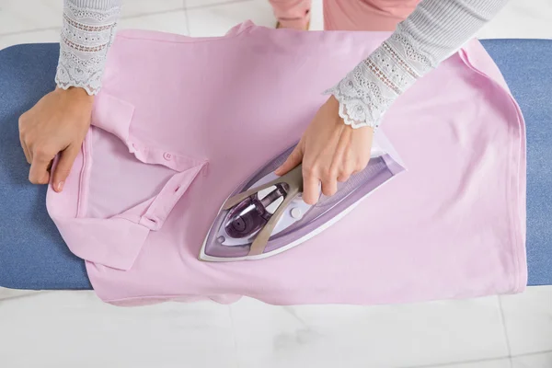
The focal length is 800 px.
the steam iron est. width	11.0 cm.
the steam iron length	27.5 cm.
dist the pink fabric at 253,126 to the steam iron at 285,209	13.9 cm.
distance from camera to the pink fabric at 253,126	108.1 cm.
